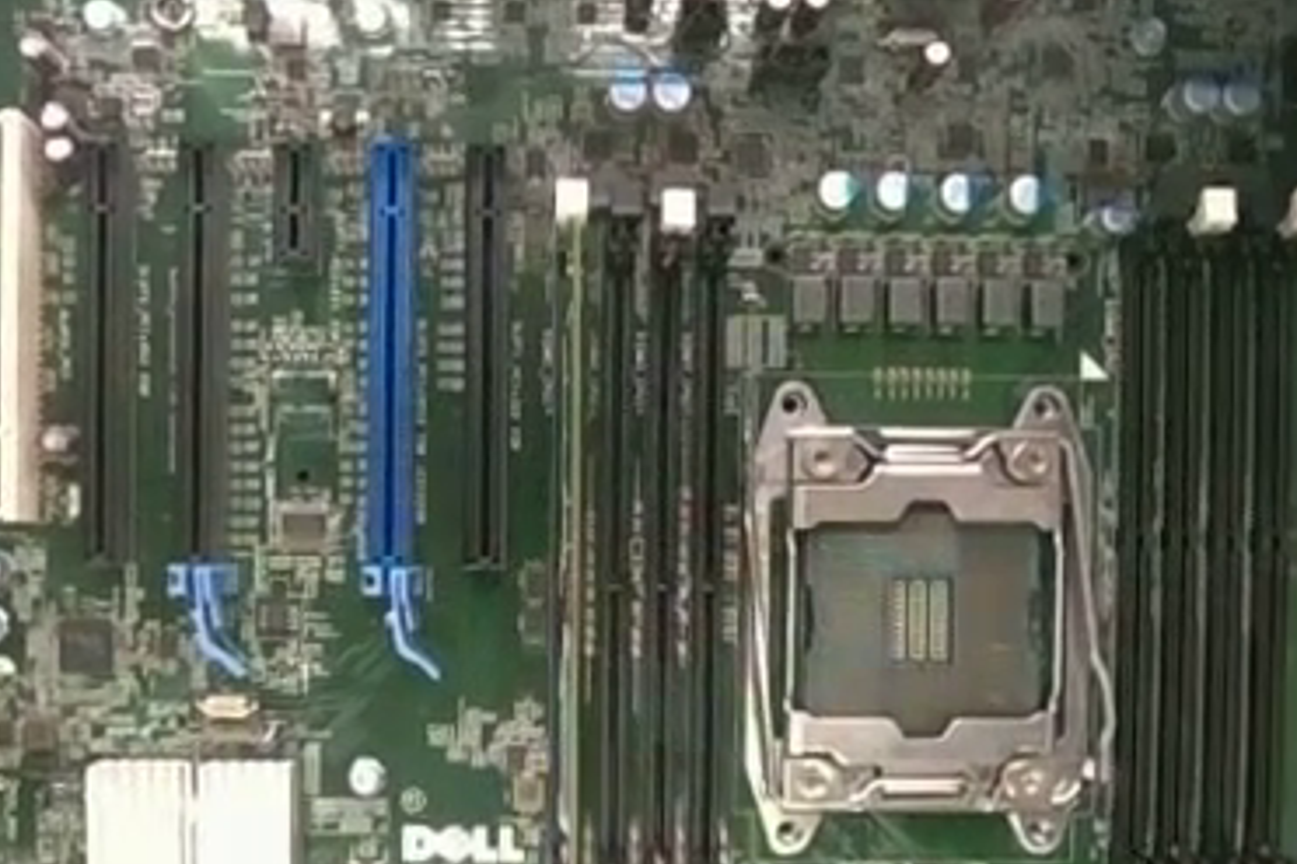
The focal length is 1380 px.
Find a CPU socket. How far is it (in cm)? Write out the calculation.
Pixel: (921, 557)
Opposite edges: (924, 428), (924, 809)
Span in pixels = 809 − 428 = 381 px
True span ≈ 8.4 cm
Depth = focal length × true span ÷ span in pixels = 1380 × 8.4 ÷ 381 = 30.4 cm
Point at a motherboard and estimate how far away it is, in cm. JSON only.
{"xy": [617, 463], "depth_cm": 30.4}
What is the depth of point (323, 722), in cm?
30.6
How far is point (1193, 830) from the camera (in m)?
0.306
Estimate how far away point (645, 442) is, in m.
0.304
